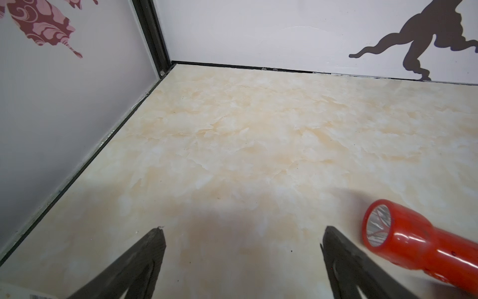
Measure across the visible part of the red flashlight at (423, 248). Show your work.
True size ≈ 3.5 cm
Edge pixels: (415, 269), (433, 226)
Apparent size = √((433 - 415)² + (269 - 226)²) = 47 px
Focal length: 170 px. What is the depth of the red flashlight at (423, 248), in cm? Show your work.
Depth = focal length · true size / apparent size = 170 · 3.5 / 47 = 12.7 cm
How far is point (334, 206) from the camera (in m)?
0.18
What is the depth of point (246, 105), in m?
0.30
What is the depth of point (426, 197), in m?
0.19
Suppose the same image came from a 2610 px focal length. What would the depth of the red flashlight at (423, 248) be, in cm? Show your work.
Depth = focal length · true size / apparent size = 2610 · 3.5 / 47 = 194.4 cm
